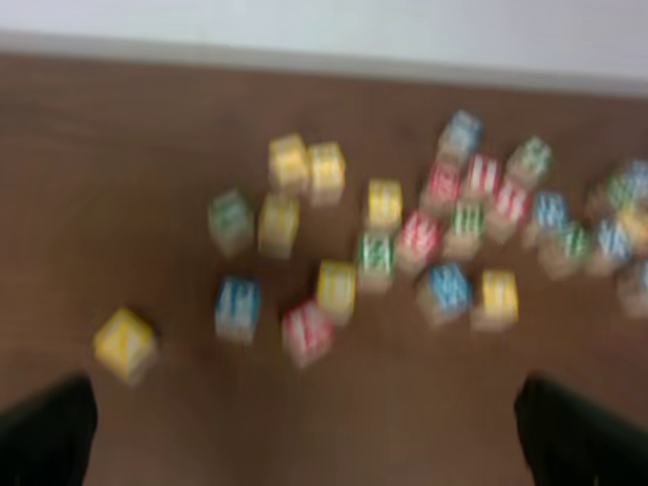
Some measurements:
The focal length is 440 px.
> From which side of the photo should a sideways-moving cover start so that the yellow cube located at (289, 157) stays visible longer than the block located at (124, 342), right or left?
left
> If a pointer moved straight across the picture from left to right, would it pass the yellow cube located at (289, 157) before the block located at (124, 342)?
no
